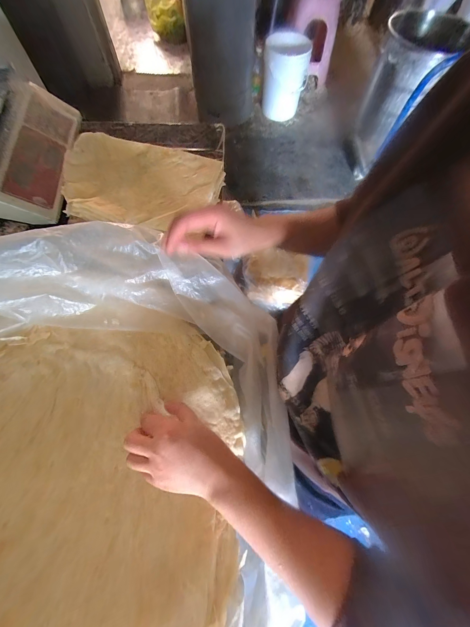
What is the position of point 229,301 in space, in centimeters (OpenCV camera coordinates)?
(-1.0, -1.9, 40.5)

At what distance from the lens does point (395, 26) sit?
4.135ft

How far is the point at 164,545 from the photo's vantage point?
0.304 meters

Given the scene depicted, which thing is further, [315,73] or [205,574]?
[315,73]

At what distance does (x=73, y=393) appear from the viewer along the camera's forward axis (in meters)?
0.362

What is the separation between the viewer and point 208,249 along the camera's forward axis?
33.2 centimetres

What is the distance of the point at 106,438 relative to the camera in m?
0.344

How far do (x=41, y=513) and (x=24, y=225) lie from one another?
50.0 cm

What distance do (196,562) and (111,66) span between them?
105.50 inches

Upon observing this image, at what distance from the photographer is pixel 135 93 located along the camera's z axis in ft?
6.476

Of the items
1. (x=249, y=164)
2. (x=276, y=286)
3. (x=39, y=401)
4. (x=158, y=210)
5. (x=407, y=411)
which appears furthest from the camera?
(x=249, y=164)

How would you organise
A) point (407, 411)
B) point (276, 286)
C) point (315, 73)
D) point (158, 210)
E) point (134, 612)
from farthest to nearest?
point (315, 73)
point (276, 286)
point (158, 210)
point (134, 612)
point (407, 411)

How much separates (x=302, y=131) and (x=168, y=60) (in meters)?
1.286

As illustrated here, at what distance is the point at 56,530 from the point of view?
30.7cm

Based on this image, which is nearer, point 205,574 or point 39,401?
point 205,574

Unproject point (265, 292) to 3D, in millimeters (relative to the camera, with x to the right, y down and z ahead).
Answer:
(116, -78, 923)

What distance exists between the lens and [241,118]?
72.91 inches

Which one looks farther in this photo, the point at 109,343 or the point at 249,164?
the point at 249,164

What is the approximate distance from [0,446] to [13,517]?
0.086 metres

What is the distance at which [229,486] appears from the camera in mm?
270

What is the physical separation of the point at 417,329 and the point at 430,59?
1.772 m

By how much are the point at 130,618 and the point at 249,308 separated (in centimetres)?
39.9

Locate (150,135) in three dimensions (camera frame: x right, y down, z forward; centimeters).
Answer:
(-21.5, -45.2, 62.4)
